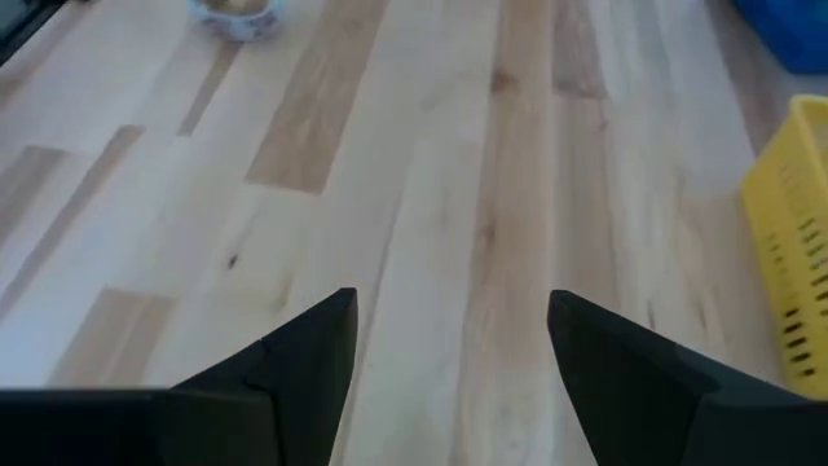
Q: Hey, is the yellow tray at column 785, row 181 within 0.5m of your fingertips right now? Write 1 for yes and 0 for no.
A: 1
Q: Compute the lateral displacement of the blue tray at column 789, row 21 from the center of the fingertips. Answer in a sentence.
A: It comes to 0.264m to the right.
Q: Compute the up-down displacement of the blue tray at column 789, row 21 from the gripper's pointing axis in the gripper frame. Tell me briefly.
A: Should be 0.094m up.
Q: I want to know how far the blue tray at column 789, row 21 is from the camera. Tell me briefly.
A: 0.306m.
